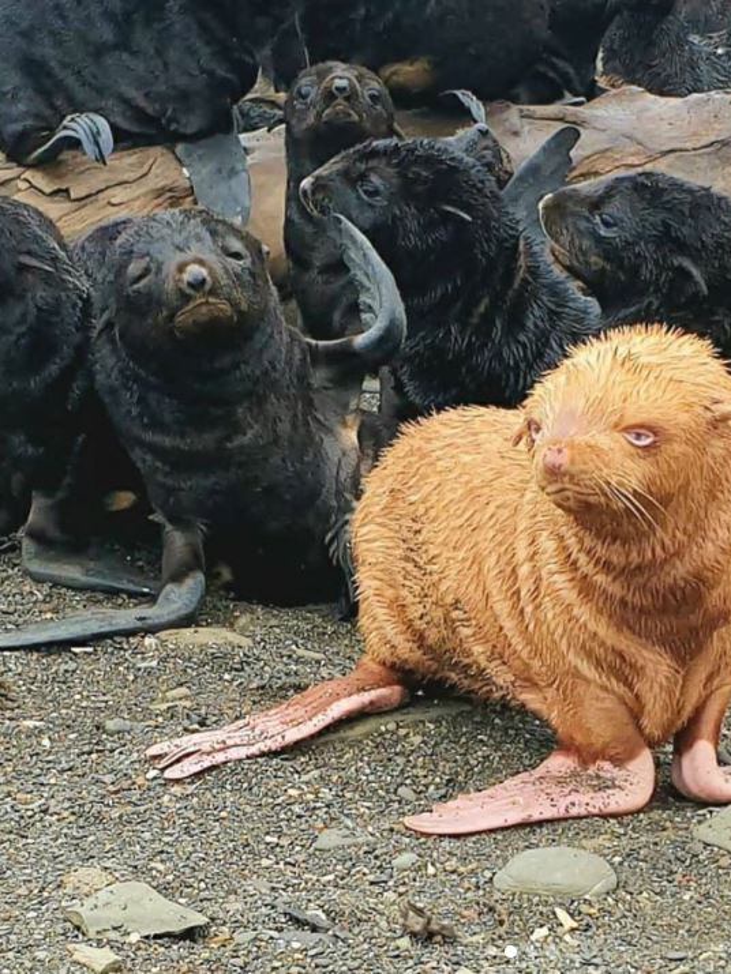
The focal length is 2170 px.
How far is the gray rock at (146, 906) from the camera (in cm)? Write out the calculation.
Edge pixels: (68, 918), (207, 919)
Physical size ≈ 25.1 cm
Apparent size = √((207 - 68)² + (919 - 918)²) = 139 px
Depth = focal length × physical size / apparent size = 2170 × 25.1 / 139 = 391.8 cm
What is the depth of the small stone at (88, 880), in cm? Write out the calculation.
Edge pixels: (63, 889), (114, 877)
Physical size ≈ 9.9 cm
Apparent size = √((114 - 63)² + (889 - 877)²) = 52 px
Depth = focal length × physical size / apparent size = 2170 × 9.9 / 52 = 413.1 cm
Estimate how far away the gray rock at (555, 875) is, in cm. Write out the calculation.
Edge pixels: (494, 875), (616, 875)
Physical size ≈ 22.9 cm
Apparent size = 616 - 494 = 122 px
Depth = focal length × physical size / apparent size = 2170 × 22.9 / 122 = 407.3 cm
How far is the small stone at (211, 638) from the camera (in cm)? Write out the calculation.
Edge pixels: (158, 637), (249, 637)
Physical size ≈ 23.7 cm
Apparent size = 249 - 158 = 91 px
Depth = focal length × physical size / apparent size = 2170 × 23.7 / 91 = 565.2 cm
